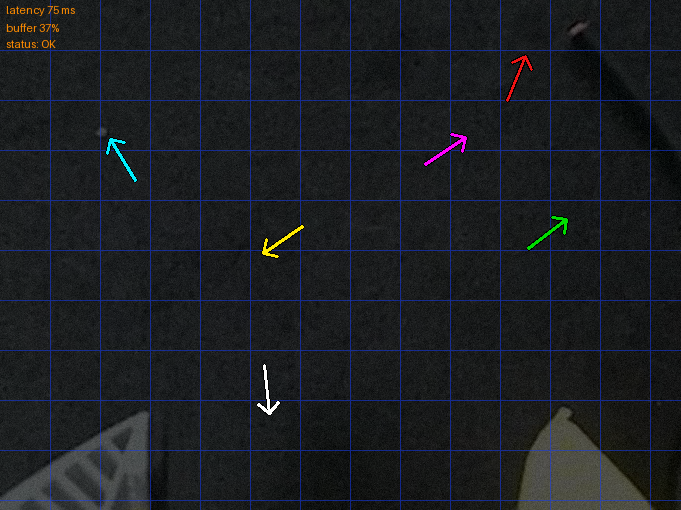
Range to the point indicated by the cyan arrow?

16.9 cm.

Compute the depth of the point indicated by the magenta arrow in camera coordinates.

17.7 cm.

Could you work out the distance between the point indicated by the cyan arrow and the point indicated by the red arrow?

8.0 cm.

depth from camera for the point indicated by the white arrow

16.8 cm.

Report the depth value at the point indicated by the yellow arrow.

17.0 cm.

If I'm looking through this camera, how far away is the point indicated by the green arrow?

17.9 cm.

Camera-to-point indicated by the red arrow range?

18.0 cm.

